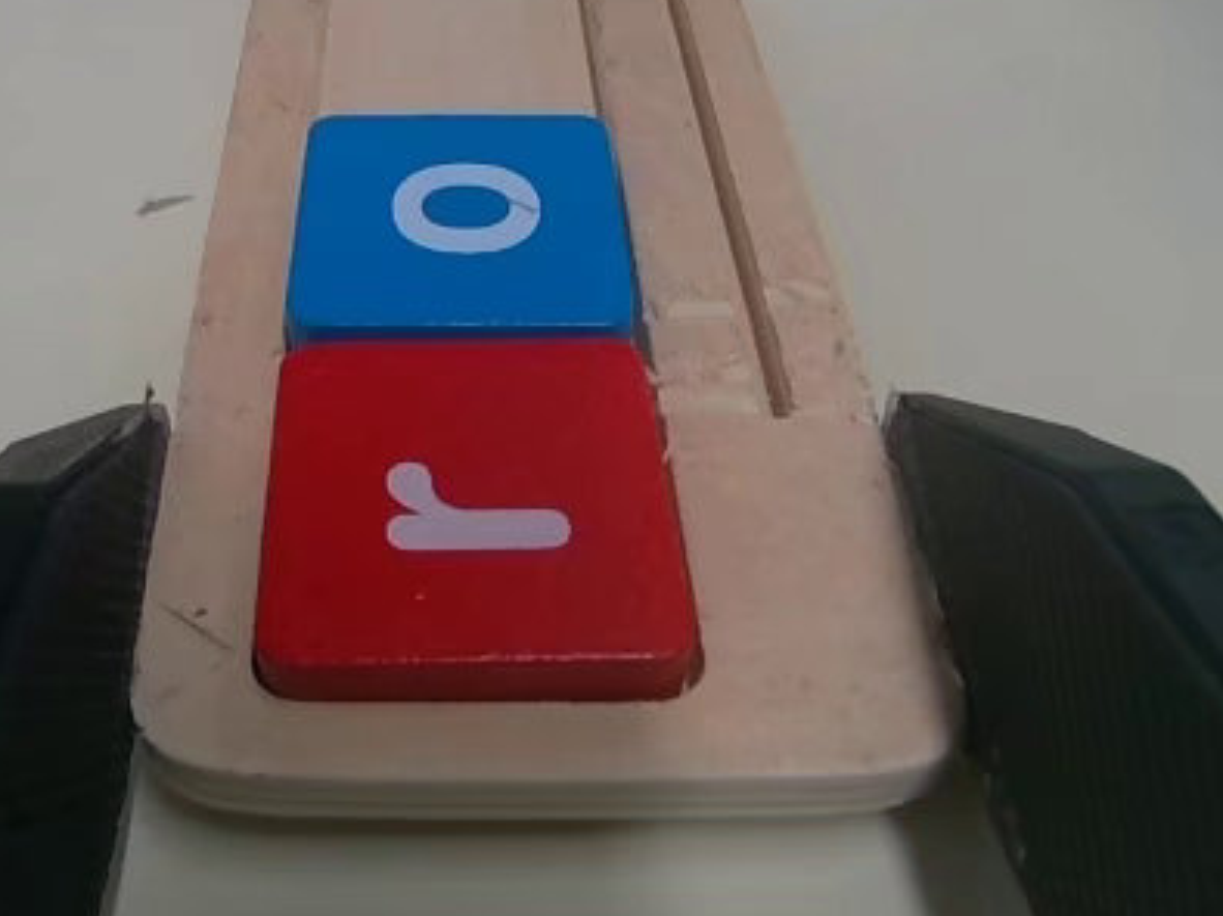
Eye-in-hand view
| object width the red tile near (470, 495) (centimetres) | 2.9 |
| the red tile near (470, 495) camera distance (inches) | 3.5 |
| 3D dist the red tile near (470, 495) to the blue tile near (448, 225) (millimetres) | 30 |
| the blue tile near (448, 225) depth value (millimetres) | 110 |
